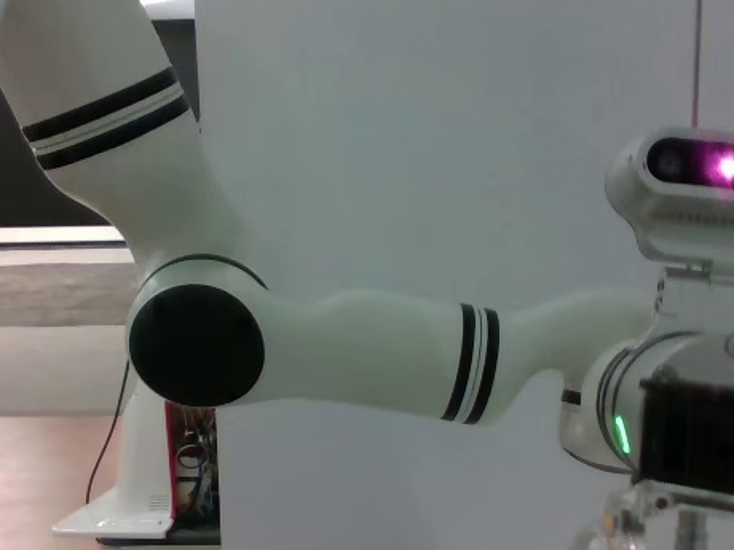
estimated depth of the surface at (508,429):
72.8 cm
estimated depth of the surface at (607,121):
67.9 cm
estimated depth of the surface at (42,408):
277.4 cm
